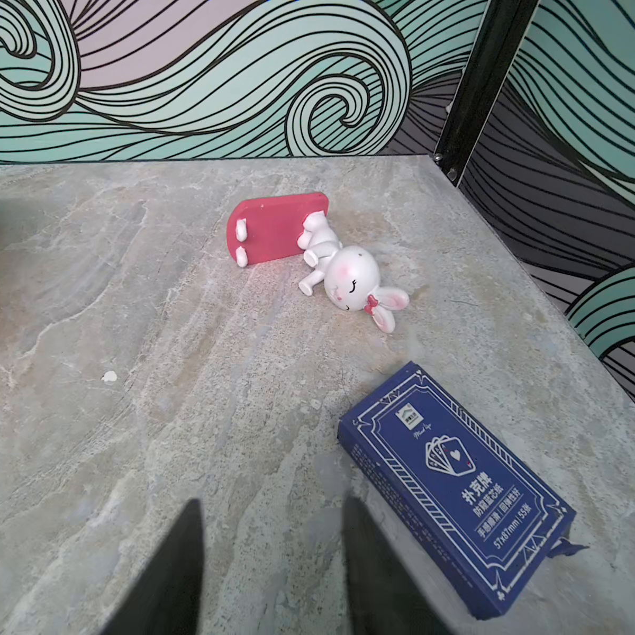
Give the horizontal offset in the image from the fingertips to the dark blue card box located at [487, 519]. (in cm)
9.8 right
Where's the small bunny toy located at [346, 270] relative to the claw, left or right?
right
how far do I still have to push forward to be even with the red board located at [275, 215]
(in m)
0.201
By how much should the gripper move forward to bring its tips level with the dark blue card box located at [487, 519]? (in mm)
42
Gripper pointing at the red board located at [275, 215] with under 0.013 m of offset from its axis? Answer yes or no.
No.
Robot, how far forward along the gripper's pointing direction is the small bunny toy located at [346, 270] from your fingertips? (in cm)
16.7
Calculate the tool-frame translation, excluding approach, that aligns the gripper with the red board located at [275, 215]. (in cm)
0.6 right, 3.1 up
